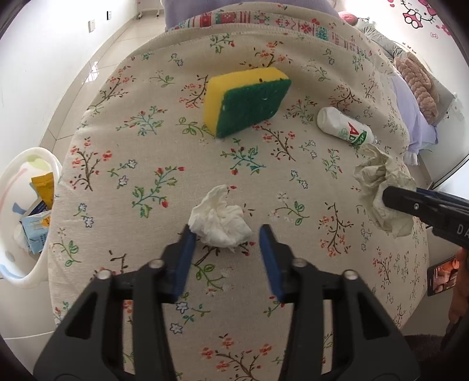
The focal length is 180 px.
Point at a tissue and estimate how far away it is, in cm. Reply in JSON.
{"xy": [219, 224], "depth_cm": 11.9}
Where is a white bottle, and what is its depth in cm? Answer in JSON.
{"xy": [333, 122], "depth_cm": 19.6}
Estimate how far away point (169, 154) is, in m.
0.156
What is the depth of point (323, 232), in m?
0.151
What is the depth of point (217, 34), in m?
0.161
